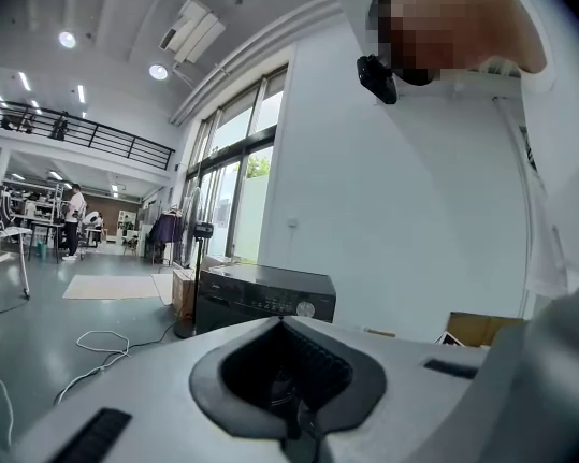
machine position in the image	(260, 295)
depth to pixel (403, 112)	107 cm
